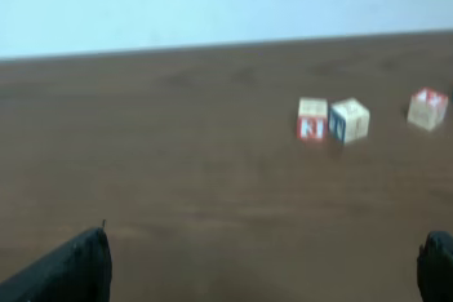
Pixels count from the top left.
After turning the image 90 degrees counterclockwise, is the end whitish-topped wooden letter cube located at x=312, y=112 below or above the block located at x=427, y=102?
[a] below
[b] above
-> [a]
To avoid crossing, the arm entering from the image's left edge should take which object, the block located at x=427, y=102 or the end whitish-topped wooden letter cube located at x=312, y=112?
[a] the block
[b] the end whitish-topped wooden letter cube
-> [b]
